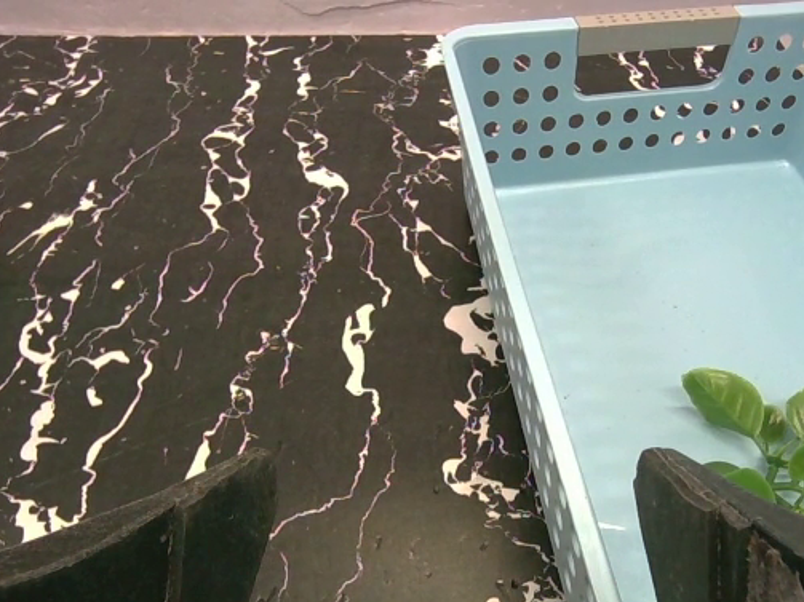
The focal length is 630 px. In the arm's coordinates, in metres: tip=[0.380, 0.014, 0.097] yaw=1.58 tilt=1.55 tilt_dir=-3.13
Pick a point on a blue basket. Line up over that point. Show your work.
Blue basket: at (788, 235)
Spot straight below the gripper: (462, 590)
Gap right in the image: about 0.167 m
Gap up in the image: about 0.181 m
Image right, in the arm's axes = (cos(yaw), sin(yaw)) = (cos(1.58), sin(1.58)) = (-0.009, 1.000)
Image up, in the arm's axes = (-sin(yaw), cos(yaw)) = (-1.000, -0.009)
Move = gap right * image right + gap up * image up = 0.167 * (-0.009, 1.000) + 0.181 * (-1.000, -0.009) = (-0.183, 0.165) m
Target = tip + move = (0.380, 0.014) + (-0.183, 0.165) = (0.197, 0.179) m
Distance to move = sqrt((-0.183)^2 + 0.165^2) = 0.246 m
Lined up already (within 0.02 m)? 0.246 >= 0.02, so no
